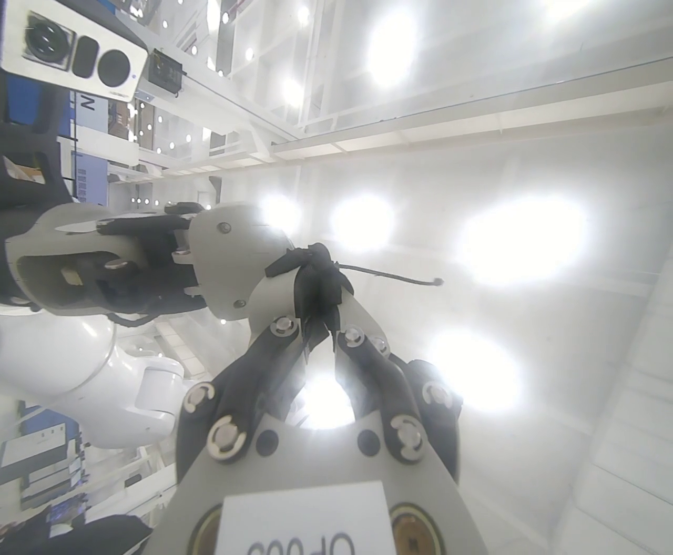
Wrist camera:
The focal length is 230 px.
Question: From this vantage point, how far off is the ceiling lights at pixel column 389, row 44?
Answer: 383.7 cm.

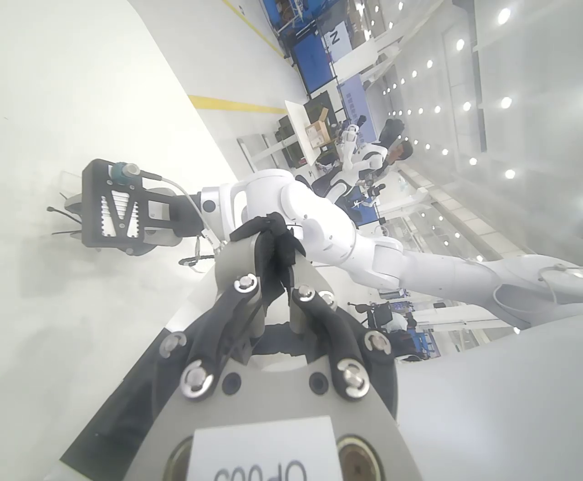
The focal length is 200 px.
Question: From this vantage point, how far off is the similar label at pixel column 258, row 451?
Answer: 4.6 cm.

